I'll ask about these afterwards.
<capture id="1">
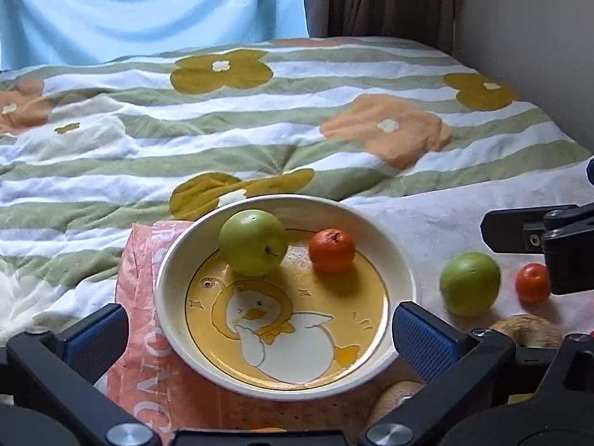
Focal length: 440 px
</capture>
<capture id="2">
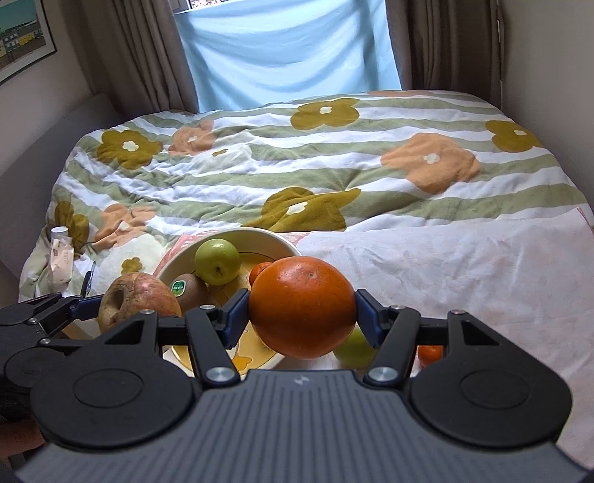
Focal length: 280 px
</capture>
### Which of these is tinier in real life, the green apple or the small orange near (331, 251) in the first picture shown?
The small orange

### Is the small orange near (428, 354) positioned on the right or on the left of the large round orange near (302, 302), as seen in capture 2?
Right

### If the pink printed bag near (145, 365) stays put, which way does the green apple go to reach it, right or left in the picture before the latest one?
Left

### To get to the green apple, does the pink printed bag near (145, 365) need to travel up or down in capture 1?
Up

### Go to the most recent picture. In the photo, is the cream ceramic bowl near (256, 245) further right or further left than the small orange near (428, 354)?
Left

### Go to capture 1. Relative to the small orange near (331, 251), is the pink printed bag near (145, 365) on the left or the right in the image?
Left

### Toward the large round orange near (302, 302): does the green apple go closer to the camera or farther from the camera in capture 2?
Closer

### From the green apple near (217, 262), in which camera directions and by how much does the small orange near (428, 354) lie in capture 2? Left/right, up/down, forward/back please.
7.8 inches right, 2.7 inches down and 3.7 inches back

